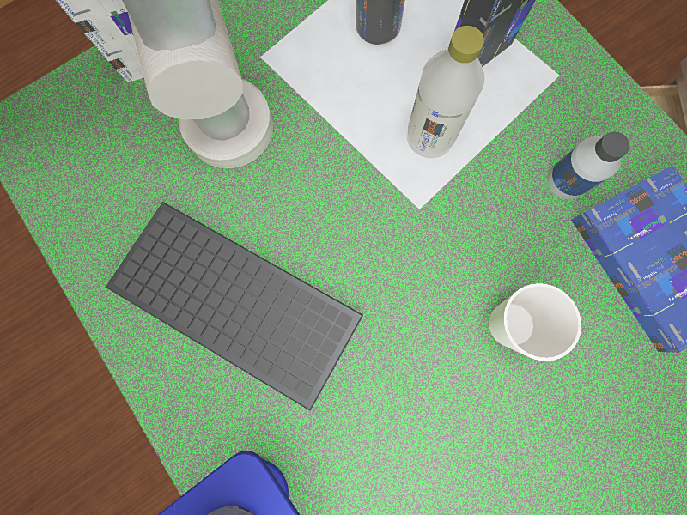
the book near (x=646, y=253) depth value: 19.9 inches
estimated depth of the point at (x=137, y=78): 23.6 inches
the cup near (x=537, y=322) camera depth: 20.1 inches
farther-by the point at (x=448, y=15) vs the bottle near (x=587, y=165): 5.1 inches
